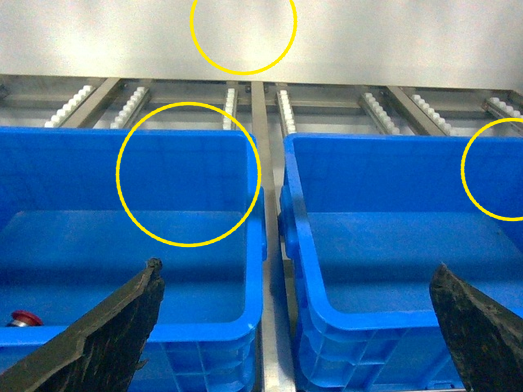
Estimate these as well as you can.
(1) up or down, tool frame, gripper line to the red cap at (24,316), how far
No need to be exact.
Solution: down 0.25 m
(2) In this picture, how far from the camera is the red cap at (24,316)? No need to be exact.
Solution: around 0.40 m
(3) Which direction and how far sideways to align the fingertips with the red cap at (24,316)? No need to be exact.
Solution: left 0.31 m
